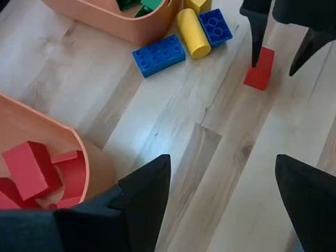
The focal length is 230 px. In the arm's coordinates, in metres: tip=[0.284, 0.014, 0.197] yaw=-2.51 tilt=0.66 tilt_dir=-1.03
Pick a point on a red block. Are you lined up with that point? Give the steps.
Red block: at (260, 69)
Spot straight below the gripper: (201, 188)
Error right in the picture: about 0.082 m
Error up in the picture: about 0.162 m
Picture right, in the arm's axes = (cos(yaw), sin(yaw)) = (cos(-2.51), sin(-2.51)) = (-0.807, -0.590)
Picture up, in the arm's axes = (-sin(yaw), cos(yaw)) = (0.590, -0.807)
Move = error right * picture right + error up * picture up = 0.082 * (-0.807, -0.590) + 0.162 * (0.590, -0.807) = (0.029, -0.179) m
New position = tip + move = (0.284, 0.014) + (0.029, -0.179) = (0.313, -0.165) m
Length of the move = sqrt(0.029^2 + (-0.179)^2) = 0.181 m
Lined up (within 0.02 m)? 0.181 >= 0.02, so no
